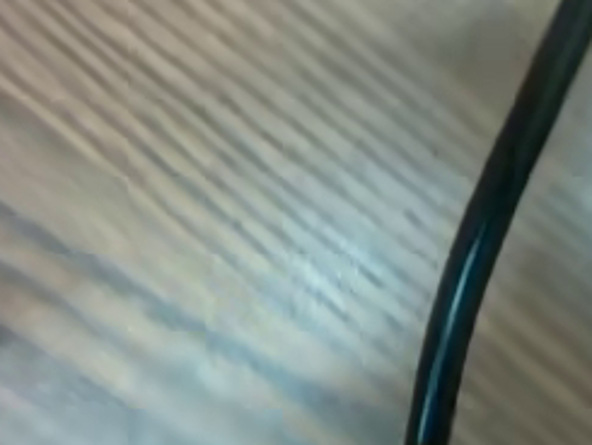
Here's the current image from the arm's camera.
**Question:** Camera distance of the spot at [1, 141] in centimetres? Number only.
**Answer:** 16.6

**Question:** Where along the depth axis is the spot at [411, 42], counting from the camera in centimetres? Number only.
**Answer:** 14.5

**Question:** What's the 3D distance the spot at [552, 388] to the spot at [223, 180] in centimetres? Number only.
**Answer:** 7.4

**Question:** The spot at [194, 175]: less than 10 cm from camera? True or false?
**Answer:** false

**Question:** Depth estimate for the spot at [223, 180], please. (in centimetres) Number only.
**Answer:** 15.5

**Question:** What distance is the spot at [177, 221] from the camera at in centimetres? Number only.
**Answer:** 15.7

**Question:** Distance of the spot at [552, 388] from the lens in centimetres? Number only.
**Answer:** 14.0

